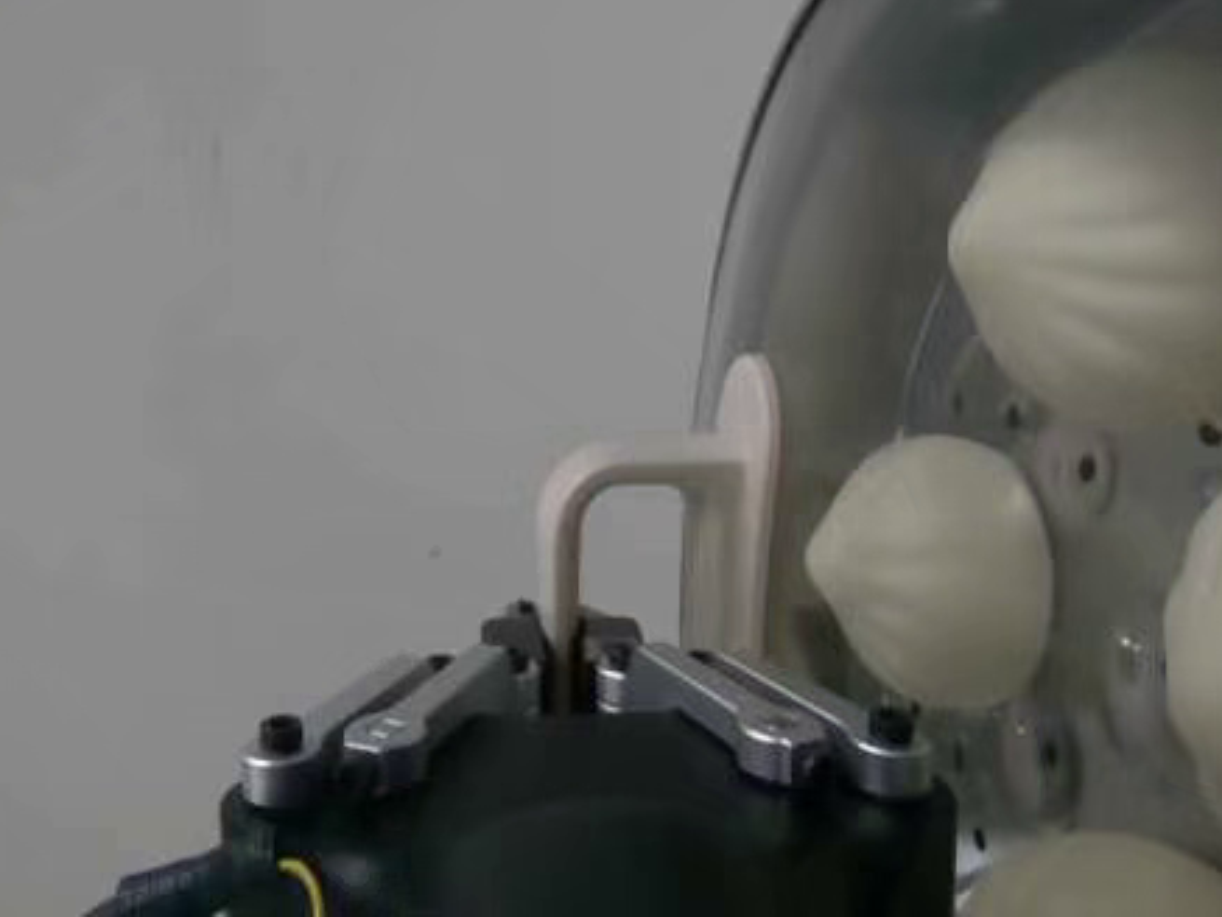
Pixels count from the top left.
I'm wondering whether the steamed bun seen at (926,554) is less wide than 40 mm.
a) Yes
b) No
b
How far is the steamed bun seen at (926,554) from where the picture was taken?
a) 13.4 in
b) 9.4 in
b
